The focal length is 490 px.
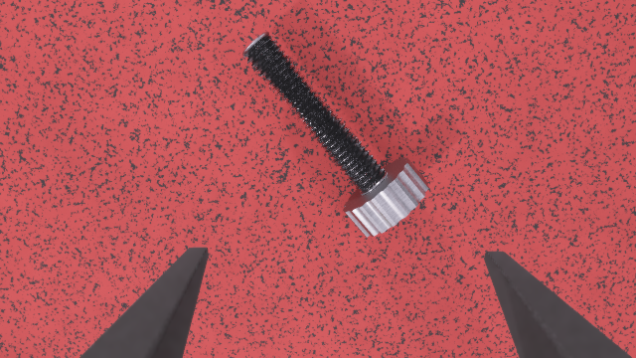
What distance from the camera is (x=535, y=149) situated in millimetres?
302

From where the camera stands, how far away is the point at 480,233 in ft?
1.024

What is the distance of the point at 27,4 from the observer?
0.286m

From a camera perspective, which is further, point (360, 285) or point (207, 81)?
point (360, 285)

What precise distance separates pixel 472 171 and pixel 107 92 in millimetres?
228

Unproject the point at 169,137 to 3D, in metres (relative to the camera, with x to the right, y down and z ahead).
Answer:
(-0.091, -0.025, 0.301)

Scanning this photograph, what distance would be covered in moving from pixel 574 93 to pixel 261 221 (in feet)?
0.679

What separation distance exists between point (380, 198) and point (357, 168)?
0.023 m

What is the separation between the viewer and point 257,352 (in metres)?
0.327

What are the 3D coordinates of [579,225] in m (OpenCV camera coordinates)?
(0.167, 0.029, 0.311)

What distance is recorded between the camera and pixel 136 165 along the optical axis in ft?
0.997

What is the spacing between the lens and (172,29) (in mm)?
289

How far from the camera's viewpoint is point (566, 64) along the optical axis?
29.2 centimetres

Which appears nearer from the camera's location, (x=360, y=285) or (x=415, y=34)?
(x=415, y=34)

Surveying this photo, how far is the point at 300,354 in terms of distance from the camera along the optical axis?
328 millimetres

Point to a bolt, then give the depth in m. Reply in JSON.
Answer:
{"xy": [375, 184], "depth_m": 0.273}

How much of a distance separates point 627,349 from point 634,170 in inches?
4.79
